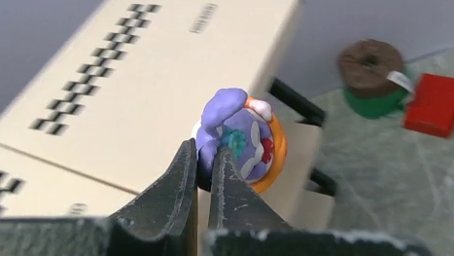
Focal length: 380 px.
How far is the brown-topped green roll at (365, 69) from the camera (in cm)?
66.8
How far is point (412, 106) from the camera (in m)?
0.721
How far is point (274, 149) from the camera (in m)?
0.188
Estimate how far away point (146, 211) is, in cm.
8.2
